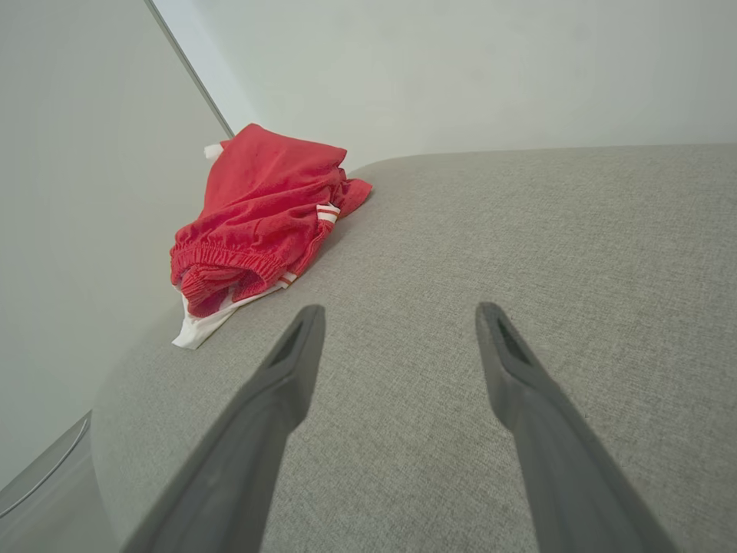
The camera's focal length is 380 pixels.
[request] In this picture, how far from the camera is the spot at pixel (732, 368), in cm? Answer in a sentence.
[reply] The spot at pixel (732, 368) lies at roughly 12.4 centimeters from the camera.
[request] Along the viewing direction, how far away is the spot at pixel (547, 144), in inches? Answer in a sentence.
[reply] The distance from the camera to the spot at pixel (547, 144) is 21.4 inches.
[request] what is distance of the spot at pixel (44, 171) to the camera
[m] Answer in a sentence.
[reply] The distance from the camera to the spot at pixel (44, 171) is 0.860 meters.
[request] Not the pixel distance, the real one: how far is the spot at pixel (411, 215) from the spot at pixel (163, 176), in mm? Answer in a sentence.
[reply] The vector from the spot at pixel (411, 215) to the spot at pixel (163, 176) has a length of 878 millimeters.
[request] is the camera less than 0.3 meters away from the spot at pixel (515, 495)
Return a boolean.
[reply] true
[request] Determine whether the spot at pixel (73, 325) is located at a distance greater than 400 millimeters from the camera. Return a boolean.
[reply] true
